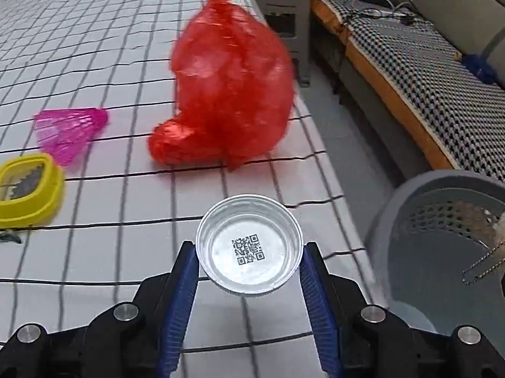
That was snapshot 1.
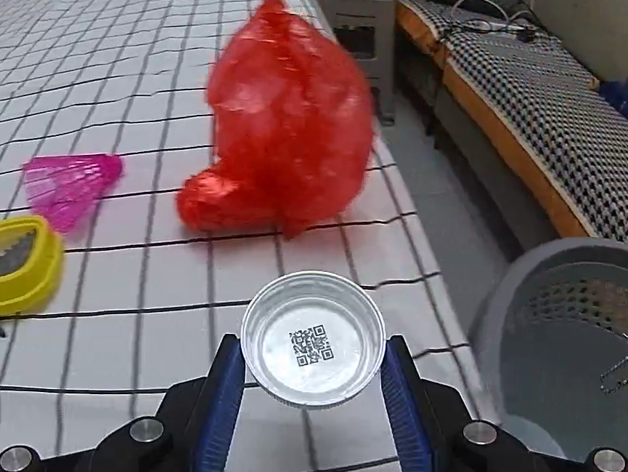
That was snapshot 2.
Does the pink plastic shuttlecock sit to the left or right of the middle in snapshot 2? Left.
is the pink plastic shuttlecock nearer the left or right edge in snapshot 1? Left.
